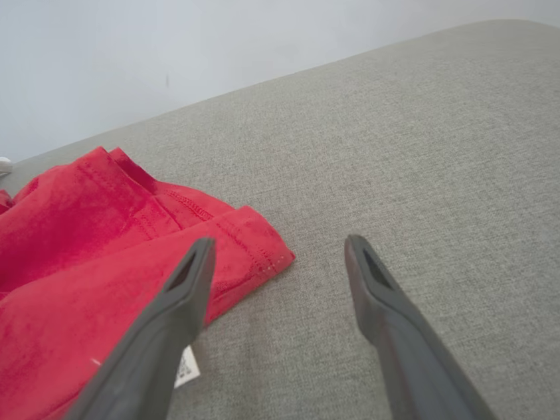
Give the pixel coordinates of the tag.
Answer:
(187,366)

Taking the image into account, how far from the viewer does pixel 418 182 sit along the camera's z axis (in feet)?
0.596

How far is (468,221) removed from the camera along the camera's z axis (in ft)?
0.508

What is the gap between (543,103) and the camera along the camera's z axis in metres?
0.213

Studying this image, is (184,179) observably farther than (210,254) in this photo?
Yes

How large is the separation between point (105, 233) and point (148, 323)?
0.487 feet

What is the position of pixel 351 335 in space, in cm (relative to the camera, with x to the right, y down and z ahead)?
(3.0, 5.2, 12.9)

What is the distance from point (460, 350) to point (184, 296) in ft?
0.337

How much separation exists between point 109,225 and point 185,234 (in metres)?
0.063

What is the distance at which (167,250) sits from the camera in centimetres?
16.7

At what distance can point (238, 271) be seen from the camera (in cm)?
14.9

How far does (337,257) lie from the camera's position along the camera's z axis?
0.158 m

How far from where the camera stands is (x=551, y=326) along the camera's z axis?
0.369ft

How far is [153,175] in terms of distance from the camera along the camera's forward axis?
259 mm

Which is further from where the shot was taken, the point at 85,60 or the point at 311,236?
the point at 85,60

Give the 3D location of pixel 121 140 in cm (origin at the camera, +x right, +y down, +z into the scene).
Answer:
(-16.3, -7.2, 34.9)

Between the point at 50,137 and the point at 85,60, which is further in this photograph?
the point at 50,137

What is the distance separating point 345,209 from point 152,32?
1.623 feet
